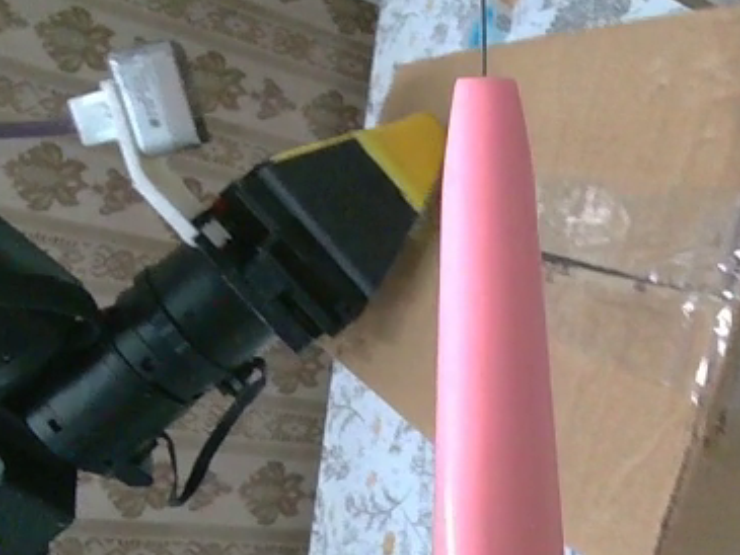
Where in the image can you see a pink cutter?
(491, 349)

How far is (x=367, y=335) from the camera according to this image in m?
0.324

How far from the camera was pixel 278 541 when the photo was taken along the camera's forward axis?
2.839 ft

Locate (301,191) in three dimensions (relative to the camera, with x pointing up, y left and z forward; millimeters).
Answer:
(30, 23, 283)

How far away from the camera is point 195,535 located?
2.728 ft

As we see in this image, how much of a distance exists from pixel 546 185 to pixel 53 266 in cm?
19.8

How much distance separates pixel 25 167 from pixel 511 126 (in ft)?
2.622

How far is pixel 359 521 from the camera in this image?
69.7 cm

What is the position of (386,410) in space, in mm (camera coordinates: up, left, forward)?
(-115, -15, 688)

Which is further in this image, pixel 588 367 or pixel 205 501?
pixel 205 501

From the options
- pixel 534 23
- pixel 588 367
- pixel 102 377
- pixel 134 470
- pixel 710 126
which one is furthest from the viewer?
pixel 534 23

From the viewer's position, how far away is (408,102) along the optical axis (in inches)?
13.09

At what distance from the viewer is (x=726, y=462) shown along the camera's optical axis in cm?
16.3

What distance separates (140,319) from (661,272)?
0.714ft

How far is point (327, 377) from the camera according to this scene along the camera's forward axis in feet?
2.975

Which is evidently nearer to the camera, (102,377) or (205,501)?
(102,377)

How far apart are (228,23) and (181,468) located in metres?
0.480

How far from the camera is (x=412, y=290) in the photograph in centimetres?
29.6
